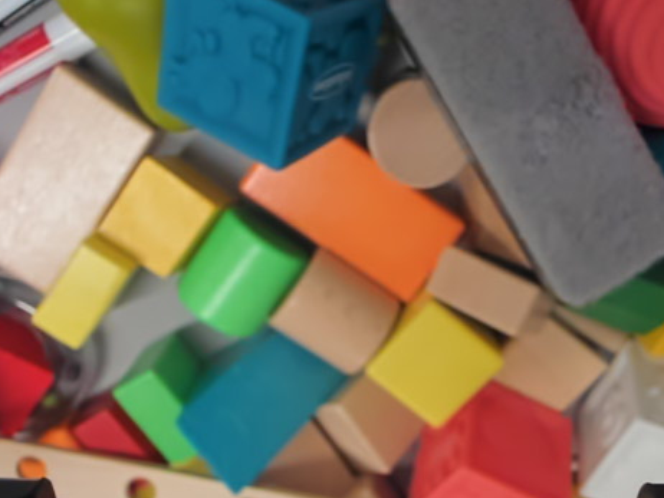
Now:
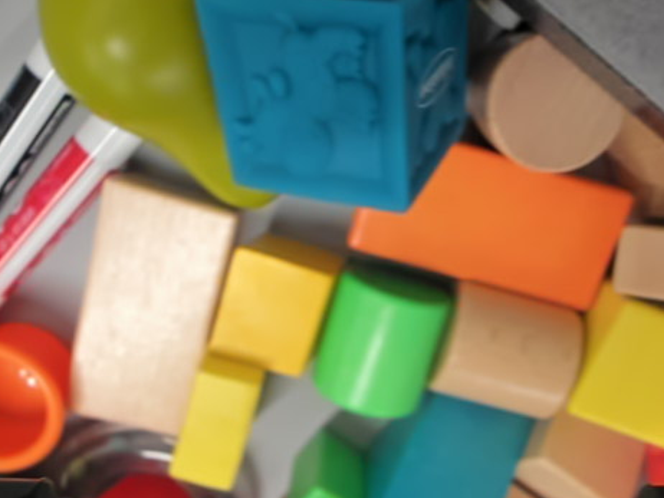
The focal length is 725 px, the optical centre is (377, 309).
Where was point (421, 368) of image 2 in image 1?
[266, 304]
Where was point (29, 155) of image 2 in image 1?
[1, 26]
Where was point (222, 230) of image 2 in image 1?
[139, 139]
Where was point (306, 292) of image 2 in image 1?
[192, 211]
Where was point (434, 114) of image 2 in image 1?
[325, 108]
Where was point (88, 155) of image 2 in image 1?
[49, 42]
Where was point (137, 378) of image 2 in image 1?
[30, 236]
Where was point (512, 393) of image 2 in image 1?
[327, 344]
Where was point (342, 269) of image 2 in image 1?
[228, 204]
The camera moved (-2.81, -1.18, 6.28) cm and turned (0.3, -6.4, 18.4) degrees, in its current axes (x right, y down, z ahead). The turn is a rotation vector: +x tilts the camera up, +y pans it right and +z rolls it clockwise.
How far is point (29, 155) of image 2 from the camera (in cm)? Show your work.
In image 1: (1, 26)
Lens distortion: small
Corrected for the turn = (1, 26) rotated by (-0.3, 6.4, -18.4) degrees = (34, 159)
Parallax in x = 34 - 29 = 5 px, too small to triangulate
Depth by eye ~ 25.0 cm
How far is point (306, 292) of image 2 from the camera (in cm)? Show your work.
In image 1: (192, 211)
Lens distortion: small
Corrected for the turn = (192, 211) rotated by (-0.3, 6.4, -18.4) degrees = (255, 266)
Parallax in x = 255 - 306 = -51 px
Pixels from centre = 255 - 377 = -122 px
Depth = (focal length * move right - pixels from centre * move ahead) / parallax = (725 * (-2.81) - (-122) * 6.28) / (-51) = (-2037.25 - (-766.16)) / (-51) = -1271.09 / (-51) = 24.9 cm
